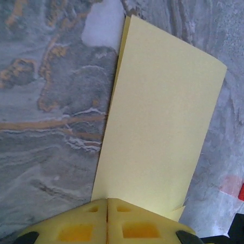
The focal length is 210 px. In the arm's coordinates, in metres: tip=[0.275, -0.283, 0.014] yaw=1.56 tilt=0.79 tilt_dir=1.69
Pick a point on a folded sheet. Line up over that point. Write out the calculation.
Folded sheet: at (159, 124)
Going straight down, the gripper lands at: (103, 208)
Offset right in the picture ≈ 0.039 m
Offset up in the picture ≈ 0.030 m
Picture right, in the arm's axes = (cos(yaw), sin(yaw)) = (cos(1.56), sin(1.56)) = (0.011, 1.000)
Picture up, in the arm's axes = (-sin(yaw), cos(yaw)) = (-1.000, 0.011)
Move = offset right · picture right + offset up · picture up = 0.039 · (0.011, 1.000) + 0.030 · (-1.000, 0.011) = (-0.030, 0.039) m
Goal = tip + move = (0.275, -0.283) + (-0.030, 0.039) = (0.245, -0.244) m
Length of the move = √((-0.030)² + 0.039²) = 0.049 m
Lined up already (within 0.02 m)? 0.049 ≥ 0.02, so no
